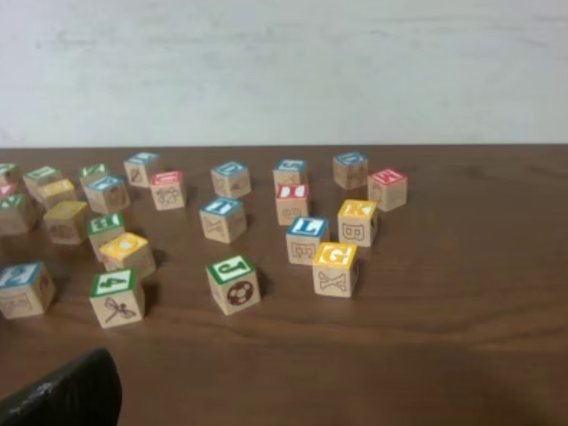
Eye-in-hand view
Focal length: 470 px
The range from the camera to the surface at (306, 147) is 623 millimetres.
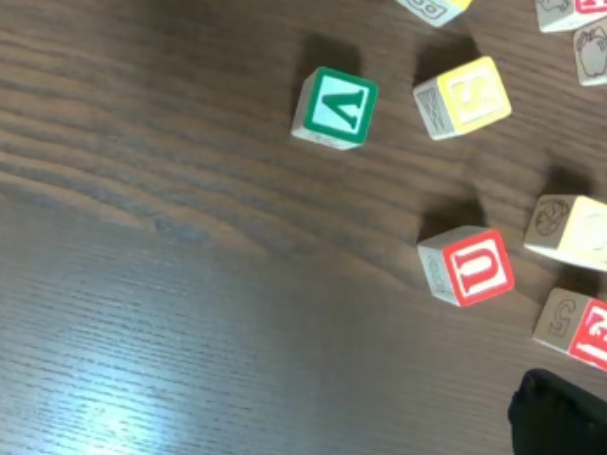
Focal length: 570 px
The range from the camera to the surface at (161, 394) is 285 millimetres.
